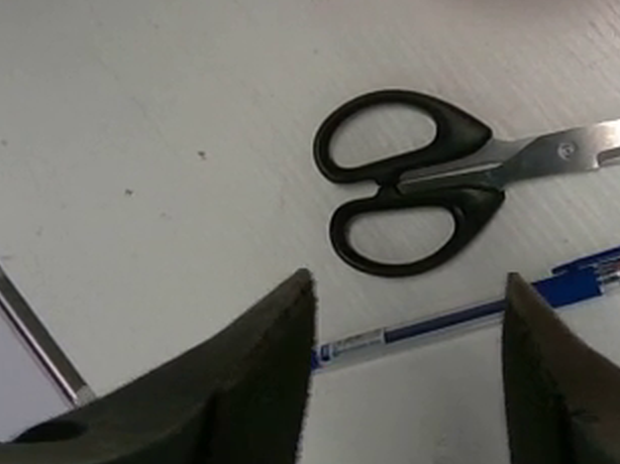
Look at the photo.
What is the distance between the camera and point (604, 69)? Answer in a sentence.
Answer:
Point (604, 69) is at a depth of 0.244 m.
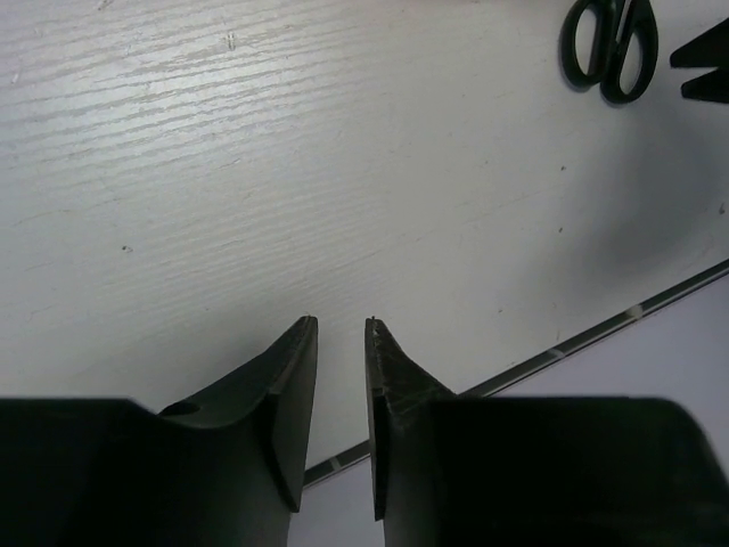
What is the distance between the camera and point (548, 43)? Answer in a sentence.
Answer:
Point (548, 43) is at a depth of 0.240 m.
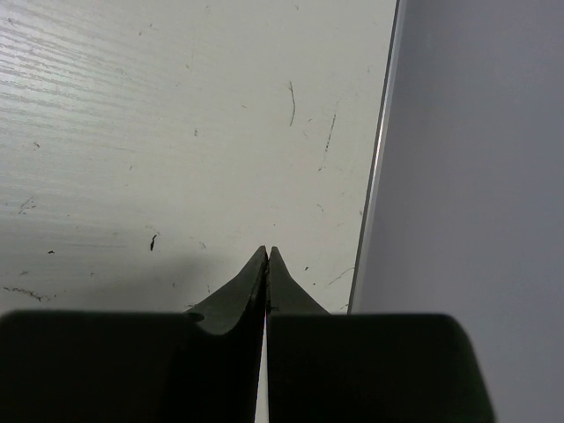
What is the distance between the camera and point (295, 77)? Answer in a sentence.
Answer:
Point (295, 77) is at a depth of 0.234 m.
